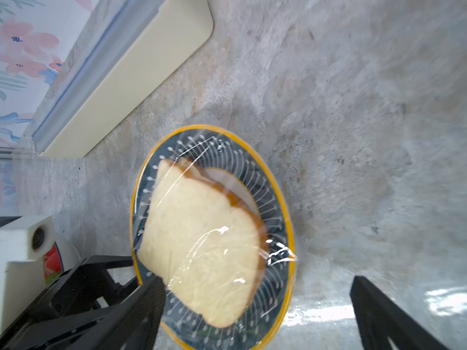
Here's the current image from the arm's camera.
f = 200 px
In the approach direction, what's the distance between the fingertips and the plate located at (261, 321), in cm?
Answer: 2.3 cm
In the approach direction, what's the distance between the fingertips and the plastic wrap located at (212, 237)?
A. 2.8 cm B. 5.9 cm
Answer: B
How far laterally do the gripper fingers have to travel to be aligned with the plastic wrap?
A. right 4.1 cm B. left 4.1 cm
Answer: B
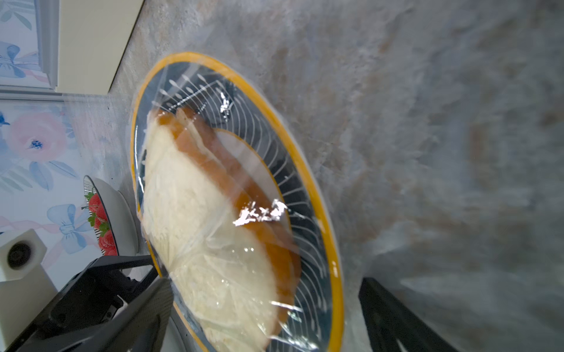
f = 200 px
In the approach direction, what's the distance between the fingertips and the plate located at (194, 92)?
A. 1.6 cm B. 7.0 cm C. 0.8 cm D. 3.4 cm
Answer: B
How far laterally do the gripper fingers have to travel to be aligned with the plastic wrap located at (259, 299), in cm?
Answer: left 0.6 cm
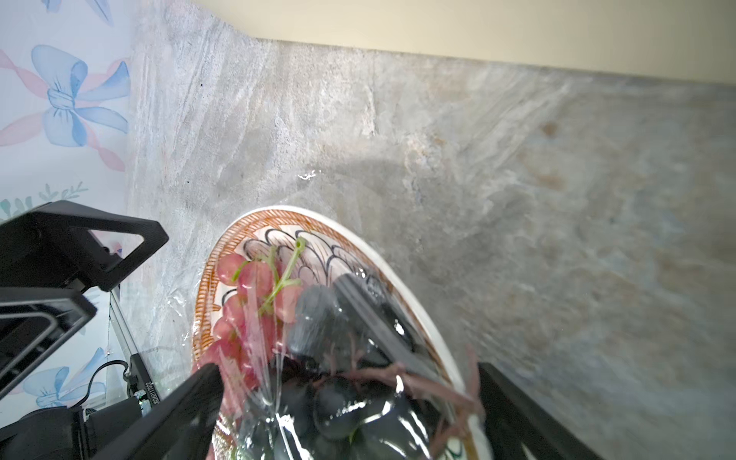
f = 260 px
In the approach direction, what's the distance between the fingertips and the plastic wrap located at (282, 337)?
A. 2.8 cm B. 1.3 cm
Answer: A
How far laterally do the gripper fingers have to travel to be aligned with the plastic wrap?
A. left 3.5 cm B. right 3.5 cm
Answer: A
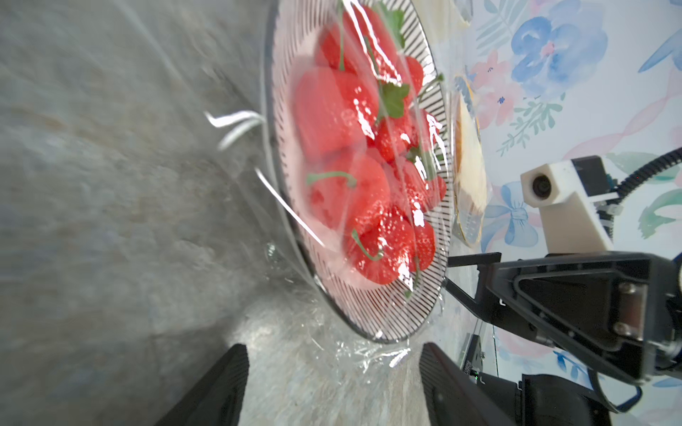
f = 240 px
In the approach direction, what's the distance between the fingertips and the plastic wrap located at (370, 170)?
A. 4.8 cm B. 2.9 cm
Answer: A
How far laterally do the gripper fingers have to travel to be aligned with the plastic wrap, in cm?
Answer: right 1.6 cm
